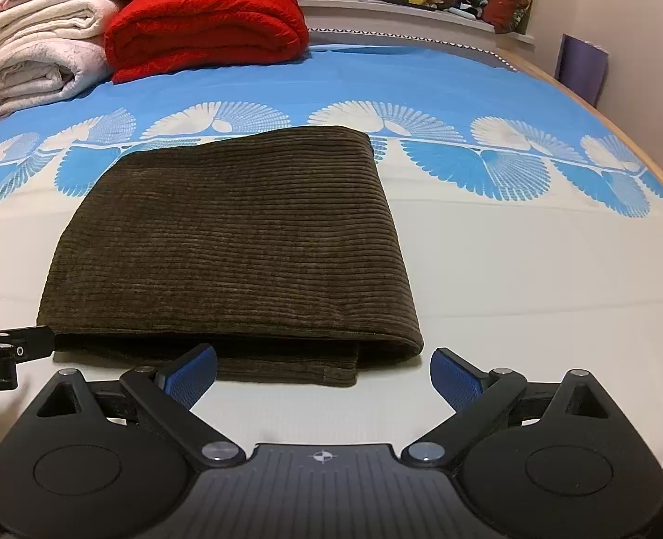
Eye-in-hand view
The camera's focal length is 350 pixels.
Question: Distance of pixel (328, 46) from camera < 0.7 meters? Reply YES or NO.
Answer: NO

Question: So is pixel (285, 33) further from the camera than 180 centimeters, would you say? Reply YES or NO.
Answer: NO

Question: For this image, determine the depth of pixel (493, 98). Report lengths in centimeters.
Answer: approximately 74.8 centimeters

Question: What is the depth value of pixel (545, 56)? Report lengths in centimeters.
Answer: approximately 110.1 centimeters

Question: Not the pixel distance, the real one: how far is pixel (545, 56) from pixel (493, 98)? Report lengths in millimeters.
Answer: approximately 802 millimeters

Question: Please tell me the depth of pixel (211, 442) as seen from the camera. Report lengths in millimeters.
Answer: approximately 60 millimeters

